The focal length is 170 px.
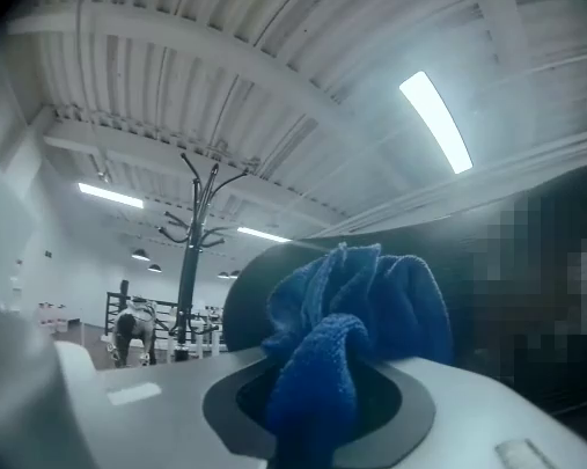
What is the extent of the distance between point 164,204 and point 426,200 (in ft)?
16.403

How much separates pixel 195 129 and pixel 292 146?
1226mm

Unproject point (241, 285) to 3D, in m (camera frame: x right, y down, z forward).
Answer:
(-0.052, 0.049, 0.168)

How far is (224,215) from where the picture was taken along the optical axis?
3973mm

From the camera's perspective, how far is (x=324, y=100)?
1.406 m

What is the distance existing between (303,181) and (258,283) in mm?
2749

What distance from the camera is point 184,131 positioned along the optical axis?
195.1cm

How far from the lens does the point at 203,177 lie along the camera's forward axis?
2.321 meters

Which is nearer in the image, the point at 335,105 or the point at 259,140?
the point at 335,105

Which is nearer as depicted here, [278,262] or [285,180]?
[278,262]

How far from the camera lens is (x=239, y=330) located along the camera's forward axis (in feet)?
0.499

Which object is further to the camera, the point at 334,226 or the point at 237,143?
the point at 334,226

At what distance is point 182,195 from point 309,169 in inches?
101.31

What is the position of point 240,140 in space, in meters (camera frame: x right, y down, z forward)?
(-0.687, -1.178, 2.104)

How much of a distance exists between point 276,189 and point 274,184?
0.082 metres

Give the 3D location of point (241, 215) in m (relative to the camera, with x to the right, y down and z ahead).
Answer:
(-1.169, -0.422, 3.942)

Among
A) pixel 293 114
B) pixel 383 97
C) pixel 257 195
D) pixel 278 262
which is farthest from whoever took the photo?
pixel 257 195

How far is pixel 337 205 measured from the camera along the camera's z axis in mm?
3284

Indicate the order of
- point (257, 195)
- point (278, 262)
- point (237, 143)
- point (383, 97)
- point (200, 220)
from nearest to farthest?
1. point (278, 262)
2. point (200, 220)
3. point (383, 97)
4. point (237, 143)
5. point (257, 195)

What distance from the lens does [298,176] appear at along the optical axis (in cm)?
266.2

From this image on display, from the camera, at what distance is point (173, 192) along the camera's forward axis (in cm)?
322.5

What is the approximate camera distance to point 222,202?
346.2cm

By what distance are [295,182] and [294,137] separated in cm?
85.9
